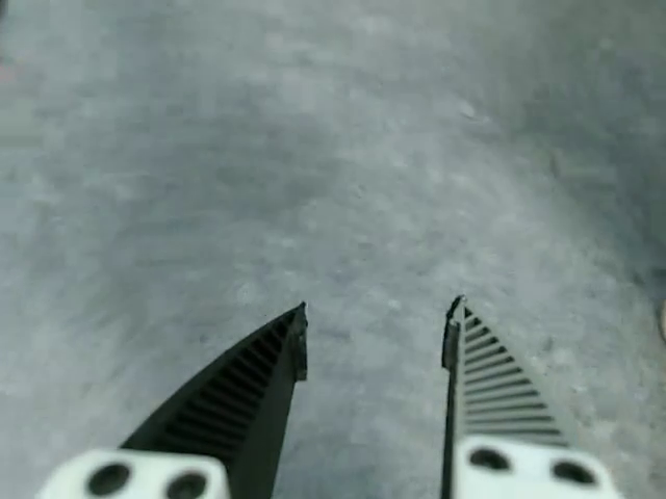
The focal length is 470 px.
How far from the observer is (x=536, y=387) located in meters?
0.090

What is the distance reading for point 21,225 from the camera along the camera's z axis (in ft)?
0.778

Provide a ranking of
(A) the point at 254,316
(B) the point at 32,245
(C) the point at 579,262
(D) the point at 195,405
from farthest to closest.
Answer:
(B) the point at 32,245 → (A) the point at 254,316 → (C) the point at 579,262 → (D) the point at 195,405

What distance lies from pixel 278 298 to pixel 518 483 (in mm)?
153

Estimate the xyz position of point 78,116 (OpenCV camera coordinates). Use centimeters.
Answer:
(-12.7, -6.6, 23.7)

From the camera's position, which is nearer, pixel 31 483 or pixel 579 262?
pixel 579 262

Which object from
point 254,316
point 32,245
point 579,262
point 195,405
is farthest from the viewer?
point 32,245

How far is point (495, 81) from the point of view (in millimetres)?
205

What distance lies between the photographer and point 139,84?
233 mm

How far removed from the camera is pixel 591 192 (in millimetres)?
196

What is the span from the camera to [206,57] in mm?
228

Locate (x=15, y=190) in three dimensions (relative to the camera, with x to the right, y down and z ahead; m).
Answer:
(-0.161, -0.030, 0.239)

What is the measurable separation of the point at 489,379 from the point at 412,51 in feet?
0.543

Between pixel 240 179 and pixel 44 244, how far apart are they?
0.106 m

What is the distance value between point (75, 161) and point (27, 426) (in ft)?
0.431

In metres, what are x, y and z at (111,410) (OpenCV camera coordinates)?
(-0.103, 0.076, 0.221)

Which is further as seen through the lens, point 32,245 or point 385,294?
point 32,245

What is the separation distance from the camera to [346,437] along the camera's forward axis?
0.664 ft

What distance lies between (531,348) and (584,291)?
3.2cm

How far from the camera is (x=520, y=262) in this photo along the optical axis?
19.7 centimetres

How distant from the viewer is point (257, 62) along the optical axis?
224 mm

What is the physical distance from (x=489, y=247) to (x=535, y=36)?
94 millimetres

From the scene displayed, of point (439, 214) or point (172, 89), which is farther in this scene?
point (172, 89)
